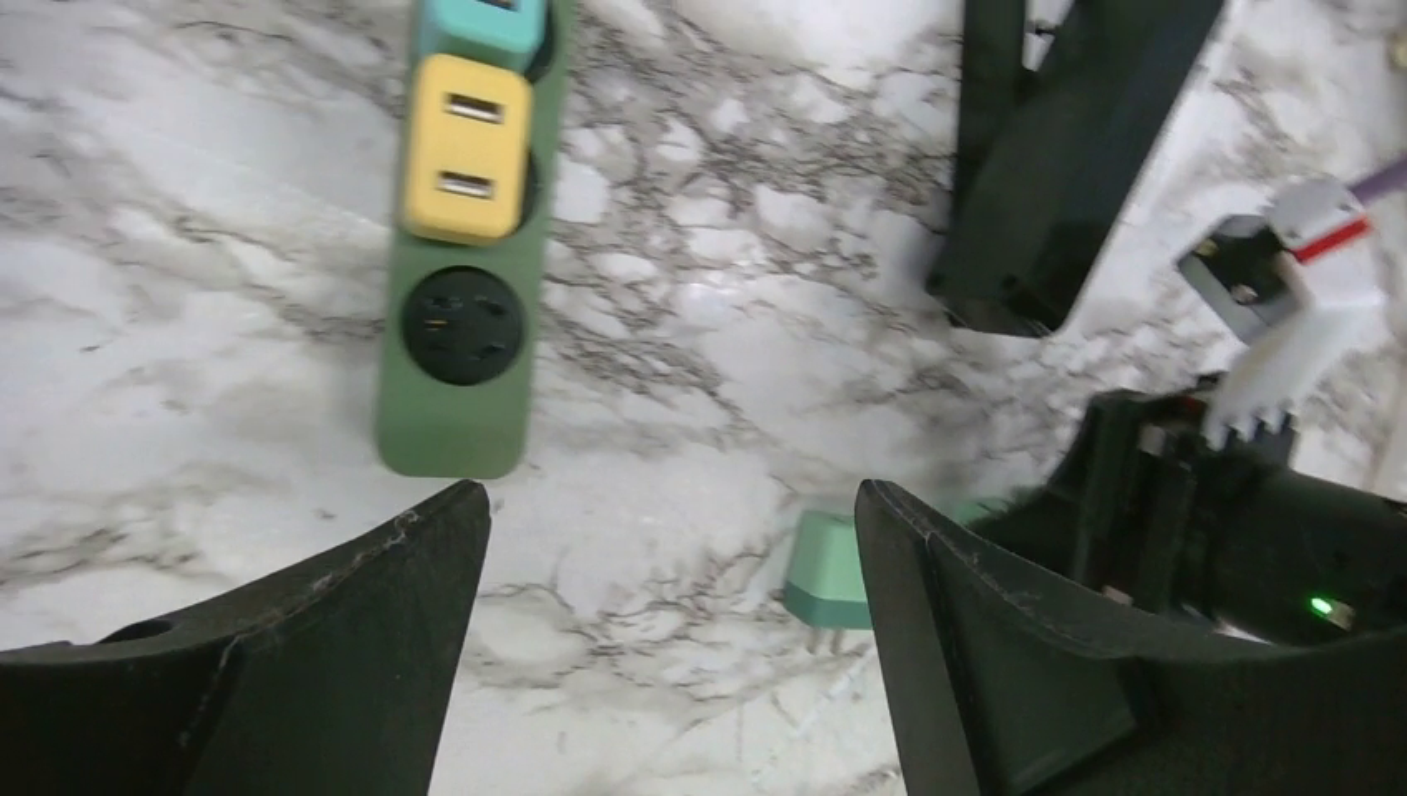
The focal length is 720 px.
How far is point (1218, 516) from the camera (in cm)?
23.0
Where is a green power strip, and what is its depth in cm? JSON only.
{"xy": [455, 390], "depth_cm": 22.3}
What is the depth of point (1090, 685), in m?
0.064
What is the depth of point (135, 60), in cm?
20.0
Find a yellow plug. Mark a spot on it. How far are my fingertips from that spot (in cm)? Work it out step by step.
Where the fingertips would meet: at (675, 497), depth ~ 14.9 cm
Yellow plug: at (468, 148), depth ~ 17.0 cm
Forward = object depth - fingertip depth = 17.0 - 14.9 = 2.1 cm
Right of the fingertips ~ -5.0 cm
Down from the fingertips ~ -8.0 cm
Distance = sqrt(forward**2 + right**2 + down**2) = sqrt(2.1**2 + (-5.0)**2 + (-8.0)**2) = 9.7 cm
